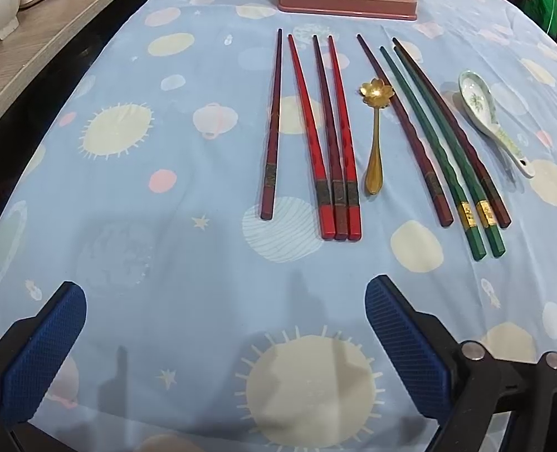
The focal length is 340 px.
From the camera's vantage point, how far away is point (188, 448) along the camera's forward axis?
13.4 cm

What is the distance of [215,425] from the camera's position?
141 mm

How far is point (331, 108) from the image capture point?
25.5 centimetres

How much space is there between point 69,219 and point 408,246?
0.720 ft

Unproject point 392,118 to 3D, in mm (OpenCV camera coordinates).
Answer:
(93, -82, 253)

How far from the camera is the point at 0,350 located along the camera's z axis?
0.202ft

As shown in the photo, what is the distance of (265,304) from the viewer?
0.576 feet

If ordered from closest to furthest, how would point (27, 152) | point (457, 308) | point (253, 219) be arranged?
point (457, 308) < point (253, 219) < point (27, 152)

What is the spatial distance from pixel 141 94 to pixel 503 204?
0.309 m

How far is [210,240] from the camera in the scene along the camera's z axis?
0.645 ft

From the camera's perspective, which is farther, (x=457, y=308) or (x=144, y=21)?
(x=144, y=21)

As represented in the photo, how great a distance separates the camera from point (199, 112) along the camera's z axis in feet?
0.843

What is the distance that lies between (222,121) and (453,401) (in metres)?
0.237

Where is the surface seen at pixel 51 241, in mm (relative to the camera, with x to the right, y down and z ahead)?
(-150, 15, 194)

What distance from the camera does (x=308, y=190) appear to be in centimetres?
21.6

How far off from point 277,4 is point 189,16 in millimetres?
116

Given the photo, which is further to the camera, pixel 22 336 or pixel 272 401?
pixel 272 401

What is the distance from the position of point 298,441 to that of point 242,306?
7.6 cm

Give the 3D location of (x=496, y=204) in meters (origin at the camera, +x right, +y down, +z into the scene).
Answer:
(0.152, -0.009, 0.204)

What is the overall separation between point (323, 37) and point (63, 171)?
0.941 feet

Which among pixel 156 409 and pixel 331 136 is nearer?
pixel 156 409

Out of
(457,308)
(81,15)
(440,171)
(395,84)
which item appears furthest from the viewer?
(81,15)

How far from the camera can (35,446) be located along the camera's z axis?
0.119 m
